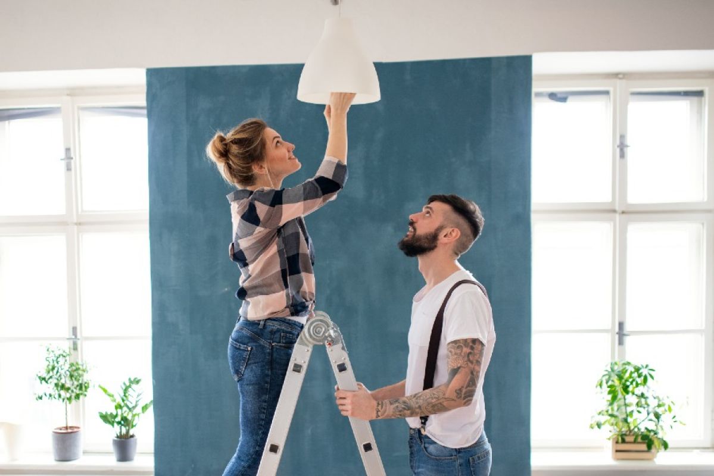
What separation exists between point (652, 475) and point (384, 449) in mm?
1296

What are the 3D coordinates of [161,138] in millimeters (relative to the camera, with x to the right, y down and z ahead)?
(-912, -464, 3162)

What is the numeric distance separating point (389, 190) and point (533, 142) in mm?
943

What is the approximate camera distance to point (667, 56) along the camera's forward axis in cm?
317

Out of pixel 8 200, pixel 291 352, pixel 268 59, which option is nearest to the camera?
pixel 291 352

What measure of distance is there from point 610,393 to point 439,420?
178 centimetres

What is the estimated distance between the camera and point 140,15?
3.17 meters

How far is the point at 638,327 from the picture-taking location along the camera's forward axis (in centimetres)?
354

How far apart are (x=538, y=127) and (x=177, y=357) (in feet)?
7.05

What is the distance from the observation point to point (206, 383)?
318cm

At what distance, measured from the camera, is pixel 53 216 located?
11.8 ft

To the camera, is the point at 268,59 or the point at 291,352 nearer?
the point at 291,352

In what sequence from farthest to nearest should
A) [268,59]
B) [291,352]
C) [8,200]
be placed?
[8,200] > [268,59] > [291,352]

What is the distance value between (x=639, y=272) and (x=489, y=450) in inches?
81.2

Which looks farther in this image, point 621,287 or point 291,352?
point 621,287

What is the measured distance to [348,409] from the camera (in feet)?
5.78

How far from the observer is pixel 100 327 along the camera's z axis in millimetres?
3617

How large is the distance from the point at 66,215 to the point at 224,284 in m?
1.07

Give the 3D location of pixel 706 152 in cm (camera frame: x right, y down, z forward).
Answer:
(181, -44, 351)

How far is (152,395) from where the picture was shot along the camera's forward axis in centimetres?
335

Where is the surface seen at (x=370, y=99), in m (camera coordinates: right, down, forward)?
(0.04, -0.37, 1.80)

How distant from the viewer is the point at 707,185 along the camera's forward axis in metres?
3.50

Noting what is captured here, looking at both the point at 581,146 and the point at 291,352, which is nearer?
the point at 291,352
